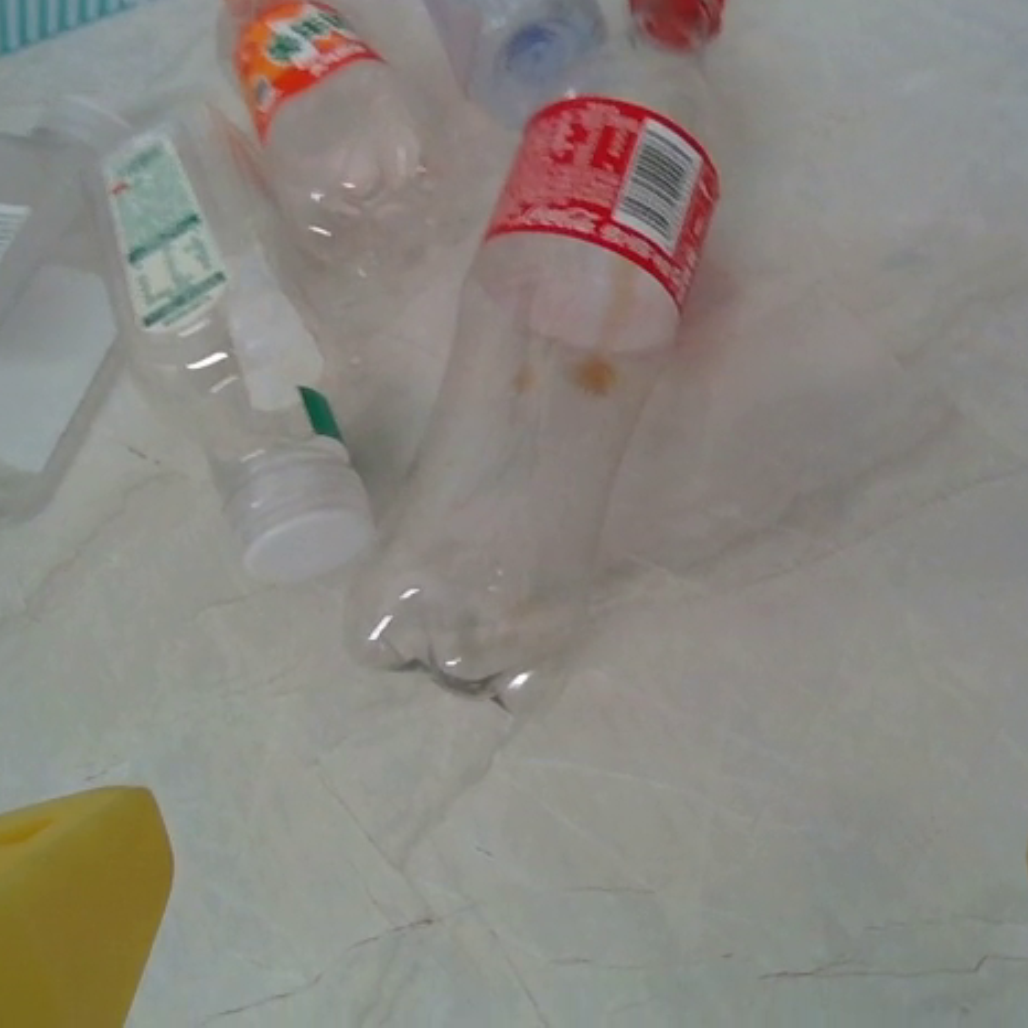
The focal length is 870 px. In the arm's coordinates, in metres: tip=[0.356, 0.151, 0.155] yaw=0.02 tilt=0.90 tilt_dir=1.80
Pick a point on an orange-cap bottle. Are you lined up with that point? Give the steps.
Orange-cap bottle: pixel (318, 80)
Where the gripper would land if it went straight down: (739, 856)
Offset right in the image ≈ -0.110 m
Offset up in the image ≈ 0.235 m
Image right, in the arm's axes = (cos(yaw), sin(yaw)) = (cos(0.02), sin(0.02)) = (1.000, 0.020)
Image up, in the arm's axes = (-sin(yaw), cos(yaw)) = (-0.020, 1.000)
Move = offset right * image right + offset up * image up = -0.110 * (1.000, 0.020) + 0.235 * (-0.020, 1.000) = (-0.115, 0.233) m
Goal = tip + move = (0.356, 0.151) + (-0.115, 0.233) = (0.241, 0.384) m
Length of the move = sqrt((-0.115)^2 + 0.233^2) = 0.260 m
Lined up (within 0.02 m)? 0.260 >= 0.02, so no
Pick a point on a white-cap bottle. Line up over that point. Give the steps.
White-cap bottle: pixel (219, 347)
Where the gripper would land if it went straight down: (739, 856)
Offset right in the image ≈ -0.136 m
Offset up in the image ≈ 0.142 m
Image right, in the arm's axes = (cos(yaw), sin(yaw)) = (cos(0.02), sin(0.02)) = (1.000, 0.020)
Image up, in the arm's axes = (-sin(yaw), cos(yaw)) = (-0.020, 1.000)
Move = offset right * image right + offset up * image up = -0.136 * (1.000, 0.020) + 0.142 * (-0.020, 1.000) = (-0.139, 0.139) m
Goal = tip + move = (0.356, 0.151) + (-0.139, 0.139) = (0.217, 0.290) m
Length of the move = sqrt((-0.139)^2 + 0.139^2) = 0.197 m
Lined up before moving (within 0.02 m)? 0.197 >= 0.02, so no
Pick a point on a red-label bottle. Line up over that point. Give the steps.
Red-label bottle: pixel (572, 347)
Where the gripper would land if it went straight down: (739, 856)
Offset right in the image ≈ -0.027 m
Offset up in the image ≈ 0.121 m
Image right, in the arm's axes = (cos(yaw), sin(yaw)) = (cos(0.02), sin(0.02)) = (1.000, 0.020)
Image up, in the arm's axes = (-sin(yaw), cos(yaw)) = (-0.020, 1.000)
Move = offset right * image right + offset up * image up = -0.027 * (1.000, 0.020) + 0.121 * (-0.020, 1.000) = (-0.029, 0.120) m
Goal = tip + move = (0.356, 0.151) + (-0.029, 0.120) = (0.327, 0.271) m
Length of the move = sqrt((-0.029)^2 + 0.120^2) = 0.123 m
Lined up before moving (within 0.02 m)? 0.123 >= 0.02, so no
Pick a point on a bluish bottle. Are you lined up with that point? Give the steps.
Bluish bottle: pixel (519, 12)
Where the gripper would land if it went straight down: (739, 856)
Offset right in the image ≈ -0.044 m
Offset up in the image ≈ 0.255 m
Image right, in the arm's axes = (cos(yaw), sin(yaw)) = (cos(0.02), sin(0.02)) = (1.000, 0.020)
Image up, in the arm's axes = (-sin(yaw), cos(yaw)) = (-0.020, 1.000)
Move = offset right * image right + offset up * image up = -0.044 * (1.000, 0.020) + 0.255 * (-0.020, 1.000) = (-0.049, 0.254) m
Goal = tip + move = (0.356, 0.151) + (-0.049, 0.254) = (0.307, 0.405) m
Length of the move = sqrt((-0.049)^2 + 0.254^2) = 0.259 m
Lined up (within 0.02 m)? 0.259 >= 0.02, so no
